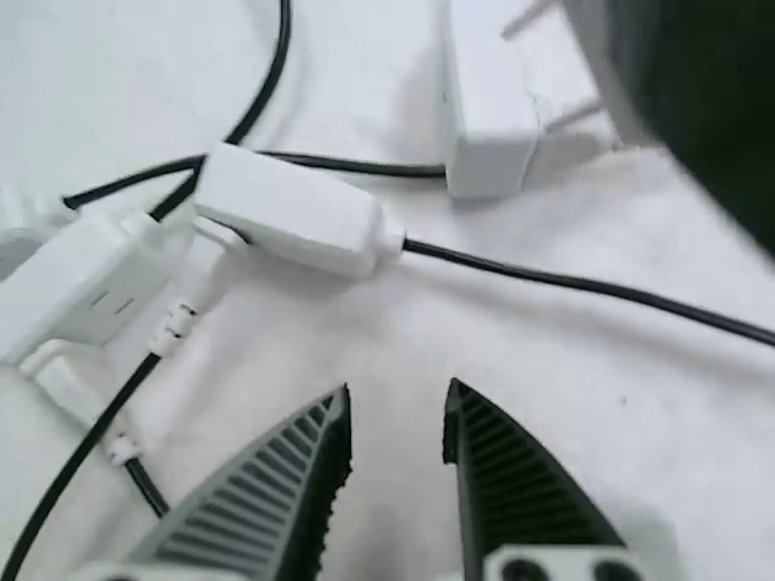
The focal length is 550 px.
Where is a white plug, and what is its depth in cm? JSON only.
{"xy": [298, 219], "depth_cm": 13.0}
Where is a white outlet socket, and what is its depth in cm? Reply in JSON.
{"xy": [72, 283], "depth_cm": 14.1}
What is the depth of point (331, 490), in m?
0.11
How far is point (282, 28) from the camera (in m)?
0.15
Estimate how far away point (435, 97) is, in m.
0.14
